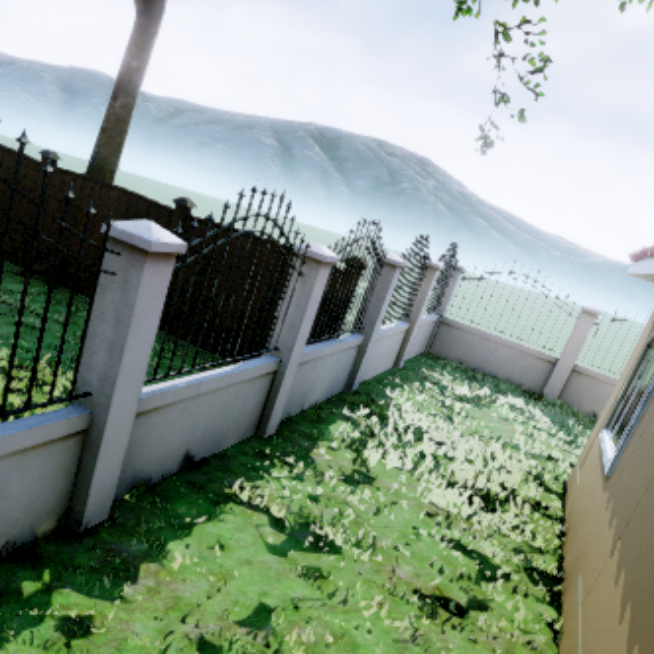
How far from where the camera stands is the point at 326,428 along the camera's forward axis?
8730mm

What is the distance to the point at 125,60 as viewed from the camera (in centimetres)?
1125

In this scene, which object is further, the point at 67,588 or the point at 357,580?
the point at 357,580

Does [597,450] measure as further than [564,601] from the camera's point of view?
Yes

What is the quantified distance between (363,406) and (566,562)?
4.12 metres

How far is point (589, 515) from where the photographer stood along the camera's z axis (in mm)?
6926

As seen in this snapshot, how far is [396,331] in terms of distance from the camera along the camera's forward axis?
1285cm

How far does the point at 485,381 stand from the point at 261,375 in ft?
30.0

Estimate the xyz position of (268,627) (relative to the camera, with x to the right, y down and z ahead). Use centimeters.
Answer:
(-43, 215, 430)

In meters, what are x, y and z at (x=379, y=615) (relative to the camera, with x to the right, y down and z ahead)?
(0.39, 2.31, 4.92)

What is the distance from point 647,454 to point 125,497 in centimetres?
452

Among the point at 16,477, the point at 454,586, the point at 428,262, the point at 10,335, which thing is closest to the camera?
the point at 16,477

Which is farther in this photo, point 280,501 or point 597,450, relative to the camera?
point 597,450

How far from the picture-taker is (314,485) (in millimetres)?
6826

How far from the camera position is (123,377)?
14.3ft

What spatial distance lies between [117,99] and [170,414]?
311 inches

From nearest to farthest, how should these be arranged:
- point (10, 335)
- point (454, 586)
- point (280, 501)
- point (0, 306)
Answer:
1. point (454, 586)
2. point (280, 501)
3. point (10, 335)
4. point (0, 306)

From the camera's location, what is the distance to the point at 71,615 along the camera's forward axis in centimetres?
369

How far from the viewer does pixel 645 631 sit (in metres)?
3.66

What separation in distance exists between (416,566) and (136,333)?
3470mm

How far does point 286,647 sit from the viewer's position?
417 cm

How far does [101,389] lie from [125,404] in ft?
0.78

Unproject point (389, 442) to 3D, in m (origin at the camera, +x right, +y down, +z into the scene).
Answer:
(0.81, 1.64, 8.87)
